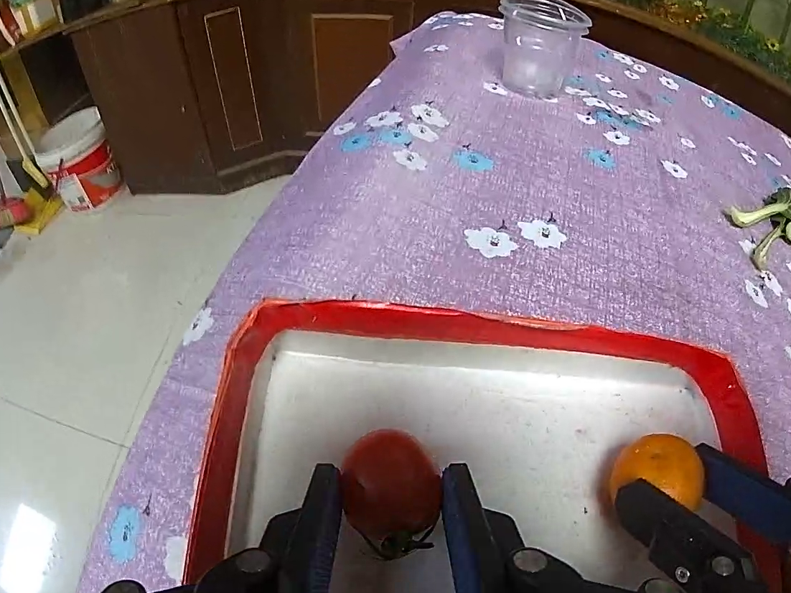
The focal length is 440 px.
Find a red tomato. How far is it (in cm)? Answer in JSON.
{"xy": [391, 486], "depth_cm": 11.7}
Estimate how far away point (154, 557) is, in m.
0.131
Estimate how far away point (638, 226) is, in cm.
23.5
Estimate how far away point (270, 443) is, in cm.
15.0
